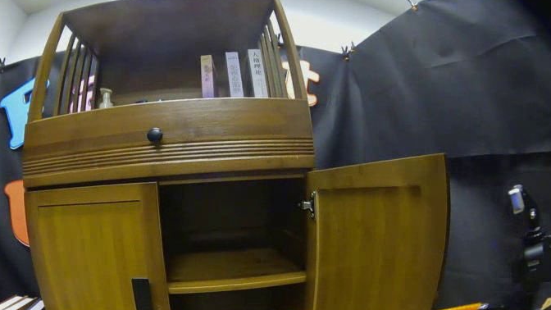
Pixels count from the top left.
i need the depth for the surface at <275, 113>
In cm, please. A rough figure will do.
47 centimetres, roughly.

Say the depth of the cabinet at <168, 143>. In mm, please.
Approximately 400 millimetres.

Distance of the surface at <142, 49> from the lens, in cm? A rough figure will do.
Around 69 centimetres.

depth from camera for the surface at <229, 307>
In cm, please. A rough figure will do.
The surface at <229, 307> sits about 69 centimetres away.

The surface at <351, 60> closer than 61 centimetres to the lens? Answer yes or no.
No

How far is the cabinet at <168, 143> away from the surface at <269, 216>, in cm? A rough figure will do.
It's about 45 centimetres.

